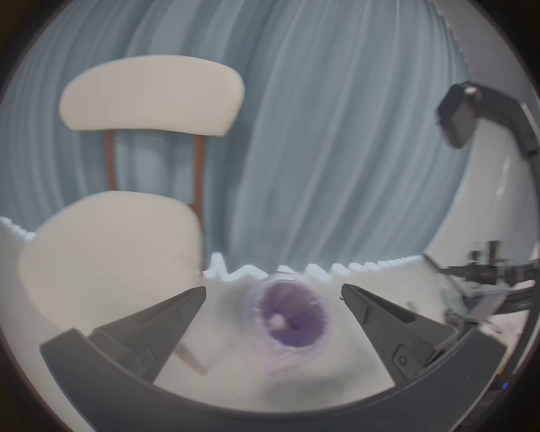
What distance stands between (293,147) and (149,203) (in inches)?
17.41

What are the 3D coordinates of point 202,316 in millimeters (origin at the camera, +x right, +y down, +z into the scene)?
(-277, 407, 491)

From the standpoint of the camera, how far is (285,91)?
340mm

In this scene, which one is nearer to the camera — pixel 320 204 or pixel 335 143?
pixel 335 143

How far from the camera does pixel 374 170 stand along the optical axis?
1.807ft

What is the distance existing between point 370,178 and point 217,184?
63.6 cm

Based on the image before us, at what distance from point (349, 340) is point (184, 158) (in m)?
1.05

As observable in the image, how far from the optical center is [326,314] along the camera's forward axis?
1.200 feet

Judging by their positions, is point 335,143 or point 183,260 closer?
point 183,260

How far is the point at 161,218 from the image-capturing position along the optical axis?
0.26 metres

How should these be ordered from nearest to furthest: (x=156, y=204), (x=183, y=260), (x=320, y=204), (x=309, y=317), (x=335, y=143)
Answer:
(x=183, y=260), (x=156, y=204), (x=309, y=317), (x=335, y=143), (x=320, y=204)

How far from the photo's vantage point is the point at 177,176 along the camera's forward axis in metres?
0.44

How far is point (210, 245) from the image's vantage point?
22.81 inches

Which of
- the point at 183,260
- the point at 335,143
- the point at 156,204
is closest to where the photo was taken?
the point at 183,260

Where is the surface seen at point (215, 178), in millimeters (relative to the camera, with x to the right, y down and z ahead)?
(-169, -117, 425)

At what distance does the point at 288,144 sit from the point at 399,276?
4.782ft

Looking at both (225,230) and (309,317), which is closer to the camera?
(309,317)

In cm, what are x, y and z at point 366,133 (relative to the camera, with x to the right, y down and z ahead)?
(34.2, -29.6, 42.0)

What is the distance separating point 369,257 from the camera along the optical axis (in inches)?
39.05

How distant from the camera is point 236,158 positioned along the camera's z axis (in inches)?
16.09

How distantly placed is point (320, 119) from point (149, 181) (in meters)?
0.56

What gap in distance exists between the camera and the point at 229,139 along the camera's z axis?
0.39m

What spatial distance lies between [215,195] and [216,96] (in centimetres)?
29.3
